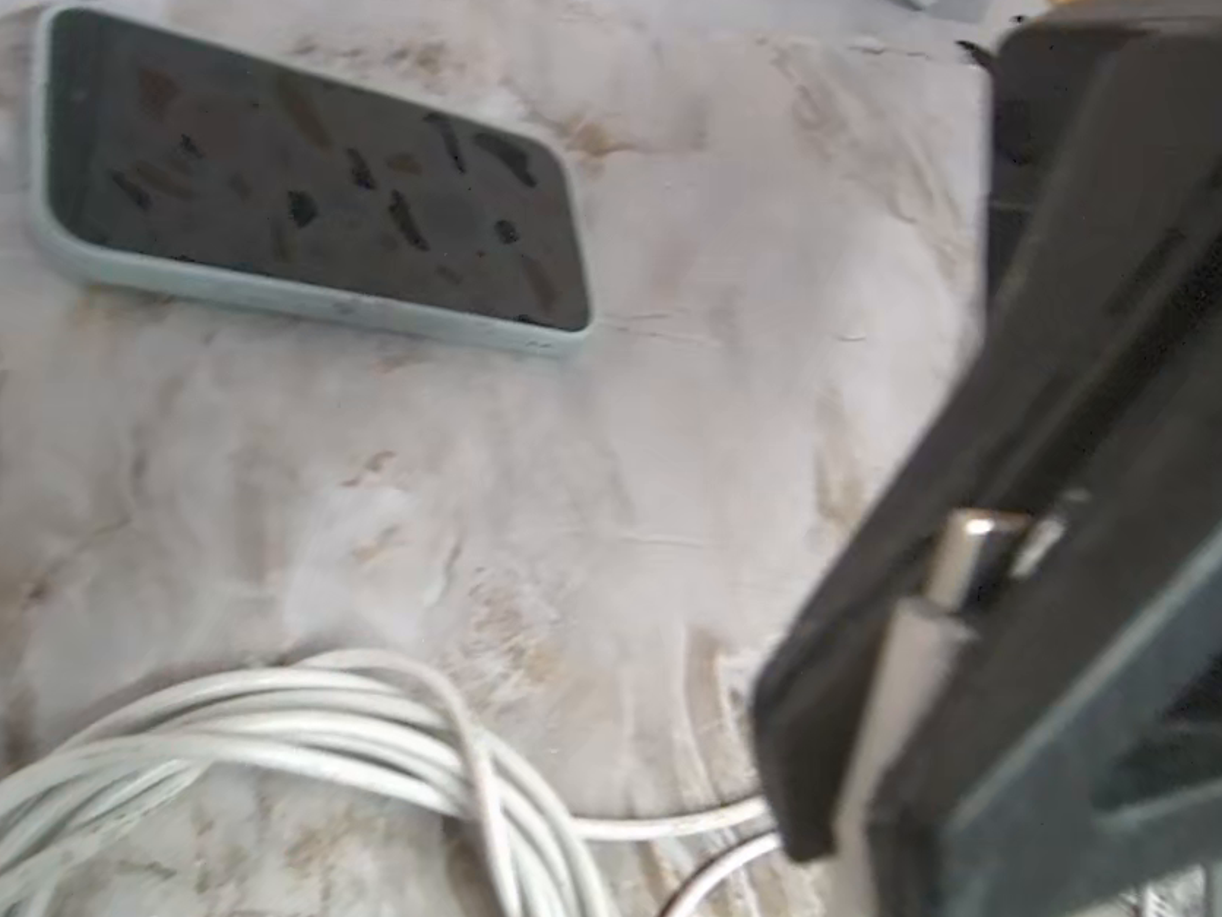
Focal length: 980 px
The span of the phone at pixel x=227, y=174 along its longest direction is 5.6 in.
